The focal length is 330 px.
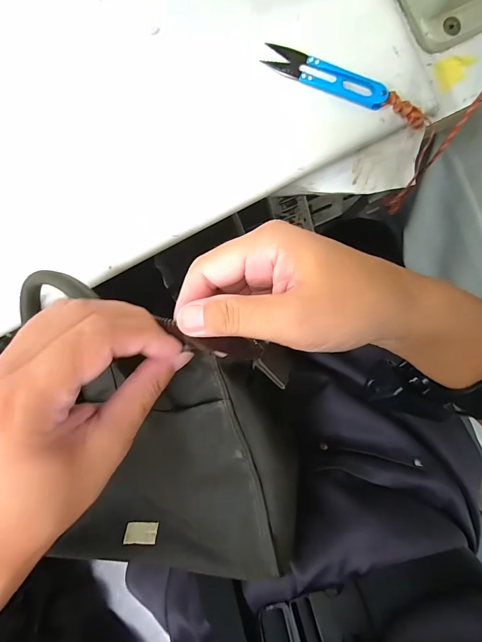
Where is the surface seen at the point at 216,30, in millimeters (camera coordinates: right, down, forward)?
(-20, -232, 263)

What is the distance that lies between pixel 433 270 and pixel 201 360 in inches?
23.43

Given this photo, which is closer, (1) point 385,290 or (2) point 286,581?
(1) point 385,290

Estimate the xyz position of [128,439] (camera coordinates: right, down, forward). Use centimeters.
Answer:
(-5.9, 6.2, 17.3)

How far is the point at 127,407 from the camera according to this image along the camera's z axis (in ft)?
0.562

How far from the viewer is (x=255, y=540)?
22.9 centimetres

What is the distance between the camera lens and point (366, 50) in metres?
0.260

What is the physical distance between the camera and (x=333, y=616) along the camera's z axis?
0.793ft

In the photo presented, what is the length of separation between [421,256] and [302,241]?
1.898 ft

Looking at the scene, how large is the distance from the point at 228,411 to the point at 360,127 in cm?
24.5

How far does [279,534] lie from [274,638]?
89 millimetres

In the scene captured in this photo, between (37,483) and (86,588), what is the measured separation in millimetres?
750

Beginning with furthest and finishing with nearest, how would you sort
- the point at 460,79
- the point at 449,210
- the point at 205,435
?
the point at 449,210
the point at 460,79
the point at 205,435

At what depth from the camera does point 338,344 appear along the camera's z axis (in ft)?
0.556

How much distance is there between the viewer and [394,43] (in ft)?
0.853

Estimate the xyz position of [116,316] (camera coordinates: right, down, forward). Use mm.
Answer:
(-59, -2, 157)

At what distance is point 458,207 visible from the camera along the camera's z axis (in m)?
0.528

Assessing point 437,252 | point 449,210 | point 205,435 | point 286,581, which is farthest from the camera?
point 437,252

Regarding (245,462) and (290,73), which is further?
(290,73)

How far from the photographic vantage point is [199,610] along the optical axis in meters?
0.274

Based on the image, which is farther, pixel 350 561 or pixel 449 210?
pixel 449 210

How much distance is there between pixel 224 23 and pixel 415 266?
559 millimetres

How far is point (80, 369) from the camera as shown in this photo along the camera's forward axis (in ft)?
0.464
